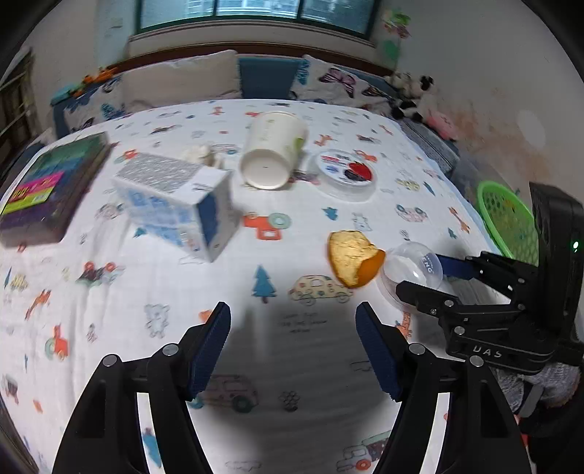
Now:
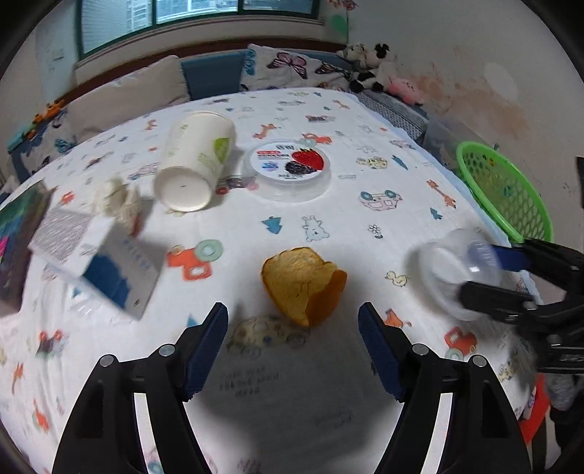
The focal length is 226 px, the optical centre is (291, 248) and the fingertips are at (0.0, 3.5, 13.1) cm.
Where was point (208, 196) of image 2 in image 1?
[284, 180]
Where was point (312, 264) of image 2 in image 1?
[361, 244]
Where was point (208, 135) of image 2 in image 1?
[291, 132]
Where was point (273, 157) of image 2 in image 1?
[334, 163]
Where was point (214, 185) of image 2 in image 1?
[289, 173]
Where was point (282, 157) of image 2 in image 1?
[341, 164]
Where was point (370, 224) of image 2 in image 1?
[401, 229]
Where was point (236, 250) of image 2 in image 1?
[301, 225]
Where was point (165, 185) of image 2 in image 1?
[249, 163]
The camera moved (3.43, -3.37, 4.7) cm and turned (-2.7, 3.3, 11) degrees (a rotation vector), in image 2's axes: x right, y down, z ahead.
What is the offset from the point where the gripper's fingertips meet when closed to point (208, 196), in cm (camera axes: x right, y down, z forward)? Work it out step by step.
Match in image 1: (284, 180)
Lens distortion: too large to triangulate
Depth by eye ~ 17.4 cm
Right of the camera ~ -6.8 cm
Down from the camera ~ -4.3 cm
Offset = (right, down, depth) - fingertips = (-6.8, -4.3, 17.4) - (0.0, 3.5, 13.1) = (-6.8, -7.8, 4.3) cm
Between the fingers? no
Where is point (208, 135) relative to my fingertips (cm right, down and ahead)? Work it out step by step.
Match in image 1: (291, 132)
Lens distortion: too large to triangulate
Depth by eye ~ 16.9 cm
Right of the camera ~ -7.3 cm
Down from the camera ~ -9.9 cm
Offset = (right, down, depth) - fingertips = (-7.3, -9.9, 16.9) - (0.0, 3.5, 13.1) = (-7.3, -13.4, 3.8) cm
Between the fingers? no
